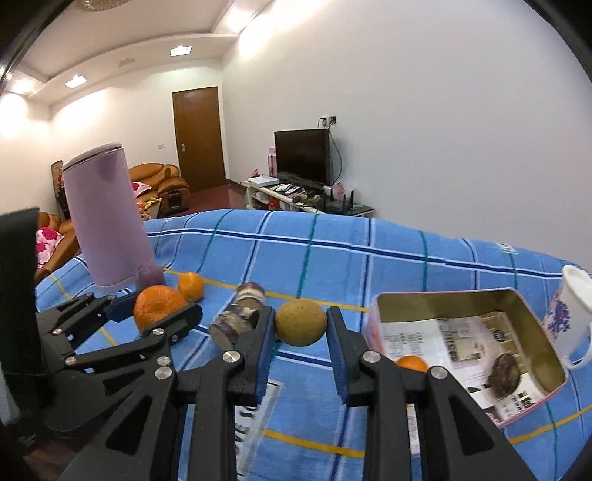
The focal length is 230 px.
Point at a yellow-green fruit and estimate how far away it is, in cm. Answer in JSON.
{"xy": [300, 322], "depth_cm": 10.6}
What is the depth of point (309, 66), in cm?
148.8
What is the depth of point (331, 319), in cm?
10.8
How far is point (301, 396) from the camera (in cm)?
16.5
